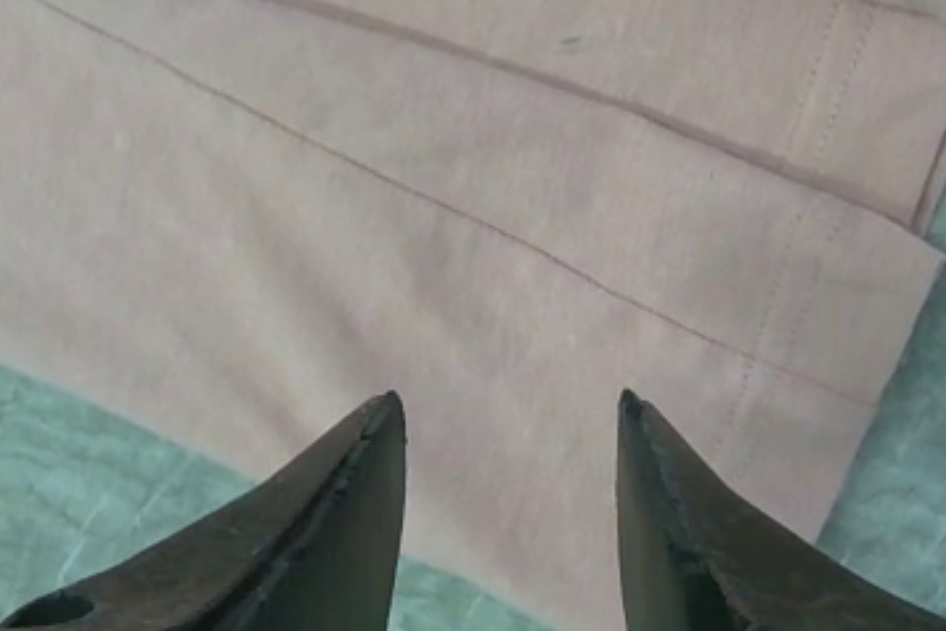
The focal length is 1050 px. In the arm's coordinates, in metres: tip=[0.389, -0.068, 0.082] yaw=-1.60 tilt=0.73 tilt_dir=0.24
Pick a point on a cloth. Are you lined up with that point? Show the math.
Cloth: pixel (242, 88)
Where the gripper would land if lowered vertically: (601, 325)
Error right in the image ≈ -0.079 m
Error up in the image ≈ 0.049 m
Image right, in the arm's axes = (cos(yaw), sin(yaw)) = (cos(-1.60), sin(-1.60)) = (-0.029, -1.000)
Image up, in the arm's axes = (-sin(yaw), cos(yaw)) = (1.000, -0.029)
Move = error right × image right + error up × image up = -0.079 × (-0.029, -1.000) + 0.049 × (1.000, -0.029) = (0.051, 0.078) m
Target = tip + move = (0.389, -0.068) + (0.051, 0.078) = (0.440, 0.010) m
Length of the move = √(0.051² + 0.078²) = 0.093 m
Lined up (within 0.02 m)? 0.093 ≥ 0.02, so no
